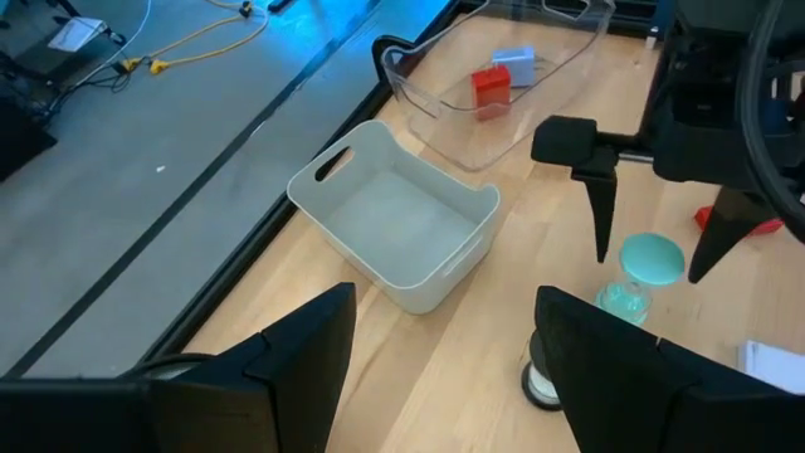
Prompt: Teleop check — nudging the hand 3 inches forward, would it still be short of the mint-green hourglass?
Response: yes

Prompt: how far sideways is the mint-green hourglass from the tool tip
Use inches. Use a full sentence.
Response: The left/right gap between the gripper fingers and the mint-green hourglass measures 6.8 inches right.

